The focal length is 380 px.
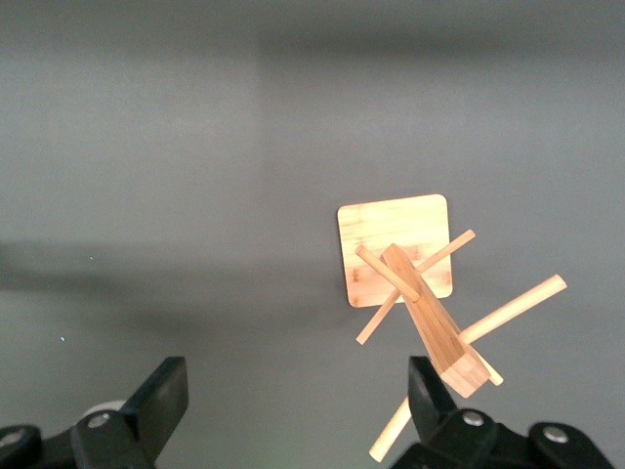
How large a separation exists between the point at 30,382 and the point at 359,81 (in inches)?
29.38

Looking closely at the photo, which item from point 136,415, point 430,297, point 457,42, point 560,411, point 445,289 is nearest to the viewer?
point 136,415

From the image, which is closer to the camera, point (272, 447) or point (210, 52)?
point (210, 52)

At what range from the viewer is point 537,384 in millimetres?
616

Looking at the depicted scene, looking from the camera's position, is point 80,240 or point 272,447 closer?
point 80,240

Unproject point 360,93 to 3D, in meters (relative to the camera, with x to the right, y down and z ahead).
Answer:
(0.065, -0.205, 0.542)

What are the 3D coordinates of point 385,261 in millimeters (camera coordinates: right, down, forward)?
(100, 36, 544)

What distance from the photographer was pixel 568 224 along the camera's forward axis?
56.4cm

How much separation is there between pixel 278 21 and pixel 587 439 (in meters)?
0.574

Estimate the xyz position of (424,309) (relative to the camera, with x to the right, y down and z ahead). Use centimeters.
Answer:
(9.6, 6.4, 33.1)

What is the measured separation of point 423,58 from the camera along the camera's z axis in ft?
1.739

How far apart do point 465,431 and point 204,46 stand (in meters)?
0.583

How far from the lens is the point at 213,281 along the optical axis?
1.989 ft

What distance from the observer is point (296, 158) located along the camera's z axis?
0.564m

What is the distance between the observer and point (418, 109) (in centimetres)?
54.3

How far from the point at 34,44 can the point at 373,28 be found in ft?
1.621

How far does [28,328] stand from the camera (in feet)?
2.087

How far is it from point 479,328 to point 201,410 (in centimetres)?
54.9

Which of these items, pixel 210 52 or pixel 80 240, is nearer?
pixel 210 52

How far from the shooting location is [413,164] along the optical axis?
55.8cm

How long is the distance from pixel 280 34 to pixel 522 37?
0.338 m

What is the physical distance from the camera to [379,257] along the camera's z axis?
575 mm

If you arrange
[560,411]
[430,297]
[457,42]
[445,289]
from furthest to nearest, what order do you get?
[560,411], [445,289], [457,42], [430,297]
